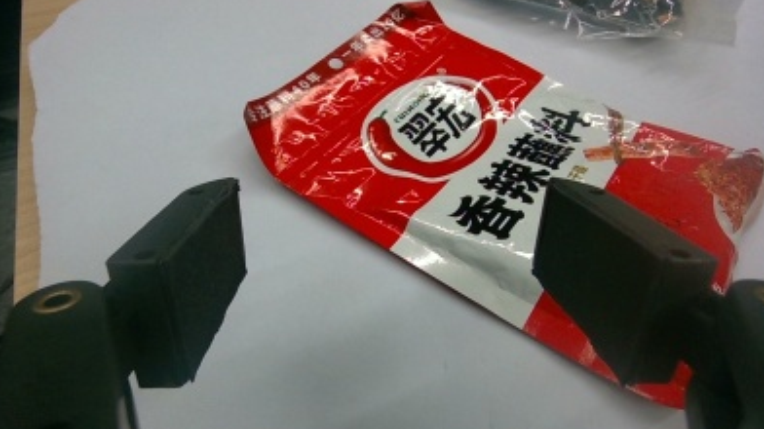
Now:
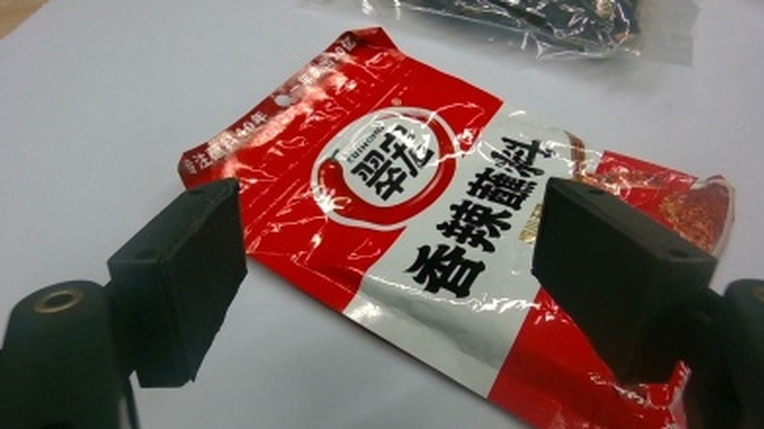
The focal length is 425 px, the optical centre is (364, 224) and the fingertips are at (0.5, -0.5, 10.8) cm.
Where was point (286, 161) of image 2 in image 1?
[338, 118]
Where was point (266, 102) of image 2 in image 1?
[319, 64]
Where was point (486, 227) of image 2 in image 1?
[525, 182]
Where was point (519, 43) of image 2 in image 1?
[562, 23]
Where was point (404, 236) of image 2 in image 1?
[448, 187]
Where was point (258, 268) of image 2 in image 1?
[312, 209]
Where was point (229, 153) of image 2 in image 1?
[285, 107]
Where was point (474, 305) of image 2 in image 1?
[513, 246]
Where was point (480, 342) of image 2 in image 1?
[518, 279]
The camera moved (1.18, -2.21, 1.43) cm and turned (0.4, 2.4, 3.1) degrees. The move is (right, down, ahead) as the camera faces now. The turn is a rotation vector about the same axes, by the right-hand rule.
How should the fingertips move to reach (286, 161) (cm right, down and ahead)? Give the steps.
Match in image 1: (338, 118)
Lens distortion: small
With the camera's turn undone = (338, 118) rotated by (-0.4, -2.4, -3.1) degrees = (315, 123)
Disparity in y = 123 - 161 = -38 px
Pixels from centre = 123 - 224 = -101 px
Depth = (focal length * move down - pixels from centre * move ahead) / disparity = (425 * (-2.21) - (-101) * 1.43) / (-38) = (-939.25 - (-144.43)) / (-38) = -794.82 / (-38) = 20.9 cm
Right of the camera = (x - centre x) * depth / focal length = (286 - 364) * 20.9 / 425 = -3.8 cm
Down from the camera = (y - centre y) * depth / focal length = (161 - 224) * 20.9 / 425 = -3.1 cm
Offset = (right, down, depth) - fingertips = (-3.8, -3.1, 20.9) - (0.5, -0.5, 10.8) = (-4.3, -2.6, 10.1) cm
Would the fingertips close on that exact spot? no
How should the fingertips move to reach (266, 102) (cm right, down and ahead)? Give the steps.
Match in image 1: (319, 64)
Lens distortion: small
With the camera's turn undone = (319, 64) rotated by (-0.4, -2.4, -3.1) degrees = (292, 70)
Disparity in y = 70 - 102 = -32 px
Pixels from centre = 70 - 224 = -154 px
Depth = (focal length * move down - pixels from centre * move ahead) / disparity = (425 * (-2.21) - (-154) * 1.43) / (-32) = (-939.25 - (-220.22)) / (-32) = -719.03 / (-32) = 22.5 cm
Right of the camera = (x - centre x) * depth / focal length = (266 - 364) * 22.5 / 425 = -5.2 cm
Down from the camera = (y - centre y) * depth / focal length = (102 - 224) * 22.5 / 425 = -6.5 cm
Offset = (right, down, depth) - fingertips = (-5.2, -6.5, 22.5) - (0.5, -0.5, 10.8) = (-5.7, -6.0, 11.7) cm
Would the fingertips close on that exact spot? no
